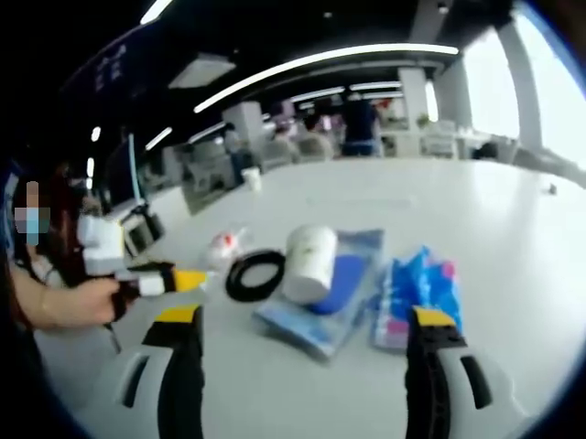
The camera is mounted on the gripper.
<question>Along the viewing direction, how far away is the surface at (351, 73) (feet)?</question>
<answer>14.2</answer>
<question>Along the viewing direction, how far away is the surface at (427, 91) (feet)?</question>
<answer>11.4</answer>
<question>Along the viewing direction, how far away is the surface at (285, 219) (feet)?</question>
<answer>1.6</answer>
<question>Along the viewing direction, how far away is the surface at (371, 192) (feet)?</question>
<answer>1.8</answer>
